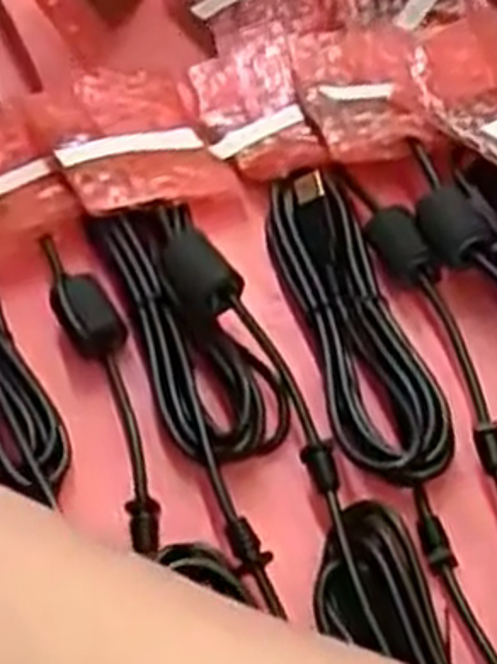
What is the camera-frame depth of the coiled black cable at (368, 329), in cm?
45.9
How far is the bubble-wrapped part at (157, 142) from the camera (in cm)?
51.8
